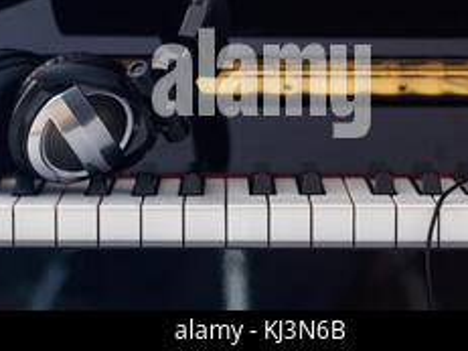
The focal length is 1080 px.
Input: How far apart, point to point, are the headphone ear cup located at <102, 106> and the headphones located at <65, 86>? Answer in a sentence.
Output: The distance separating the headphone ear cup located at <102, 106> and the headphones located at <65, 86> is roughly 2.3 centimeters.
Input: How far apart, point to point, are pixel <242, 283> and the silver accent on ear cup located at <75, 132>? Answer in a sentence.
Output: The distance separating pixel <242, 283> and the silver accent on ear cup located at <75, 132> is roughly 13.7 centimeters.
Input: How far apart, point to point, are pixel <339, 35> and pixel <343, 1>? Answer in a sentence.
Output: The distance separating pixel <339, 35> and pixel <343, 1> is roughly 2.2 centimeters.
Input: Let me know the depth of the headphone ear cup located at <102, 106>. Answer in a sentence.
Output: The headphone ear cup located at <102, 106> appears at a camera distance of 59.1 centimeters.
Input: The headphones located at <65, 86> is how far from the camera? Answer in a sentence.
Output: The camera sees the headphones located at <65, 86> at a depth of 58.5 centimeters.
